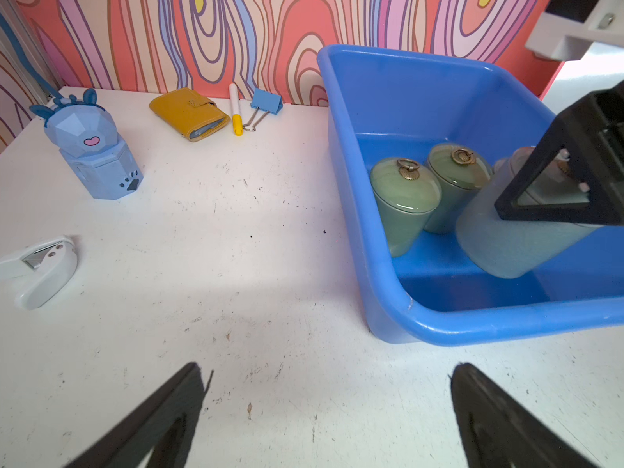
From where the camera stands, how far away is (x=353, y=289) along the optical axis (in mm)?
295

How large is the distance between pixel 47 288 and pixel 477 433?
34.3 cm

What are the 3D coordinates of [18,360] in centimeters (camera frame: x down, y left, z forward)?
(9.9, 24.3, 23.4)

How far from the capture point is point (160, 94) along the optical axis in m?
0.476

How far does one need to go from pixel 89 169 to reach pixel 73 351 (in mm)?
175

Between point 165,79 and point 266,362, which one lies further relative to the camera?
point 165,79

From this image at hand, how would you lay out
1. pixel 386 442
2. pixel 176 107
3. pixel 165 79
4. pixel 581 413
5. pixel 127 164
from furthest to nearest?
pixel 165 79 → pixel 176 107 → pixel 127 164 → pixel 581 413 → pixel 386 442

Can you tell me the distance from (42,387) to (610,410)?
51.5 cm

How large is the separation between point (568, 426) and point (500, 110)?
0.389 m

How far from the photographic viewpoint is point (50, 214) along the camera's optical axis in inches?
12.47

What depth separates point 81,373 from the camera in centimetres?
23.1

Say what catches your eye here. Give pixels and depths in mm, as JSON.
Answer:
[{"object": "tea canister", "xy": [509, 243], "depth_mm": 217}]

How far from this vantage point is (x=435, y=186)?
0.269 m

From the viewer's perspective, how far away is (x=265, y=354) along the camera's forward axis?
0.250 metres

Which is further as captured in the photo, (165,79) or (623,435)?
(165,79)

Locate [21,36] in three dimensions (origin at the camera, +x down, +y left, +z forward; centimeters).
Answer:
(-28.3, 44.2, 42.2)

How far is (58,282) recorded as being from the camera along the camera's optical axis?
0.263m

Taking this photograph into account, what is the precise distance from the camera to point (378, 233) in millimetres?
183
